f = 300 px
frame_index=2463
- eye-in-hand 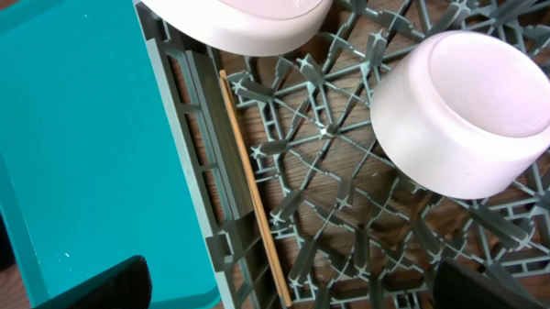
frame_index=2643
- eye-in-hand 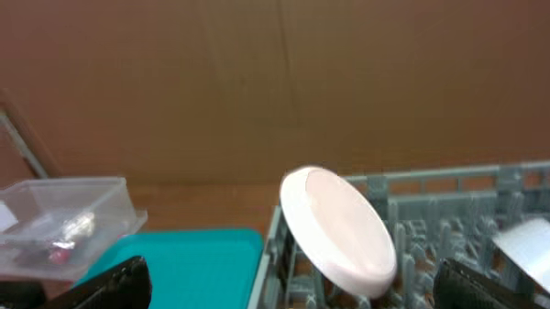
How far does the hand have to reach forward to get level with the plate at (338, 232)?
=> 20.1 cm.
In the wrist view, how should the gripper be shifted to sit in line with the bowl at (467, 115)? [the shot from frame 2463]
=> 10.0 cm to the right, then 2.6 cm up.
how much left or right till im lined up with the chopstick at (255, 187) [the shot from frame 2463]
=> 3.7 cm to the left.
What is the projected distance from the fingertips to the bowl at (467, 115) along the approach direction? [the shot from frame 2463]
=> 9.2 cm.
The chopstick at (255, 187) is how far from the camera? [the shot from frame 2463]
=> 29.7 cm.
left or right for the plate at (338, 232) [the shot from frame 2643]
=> Right.
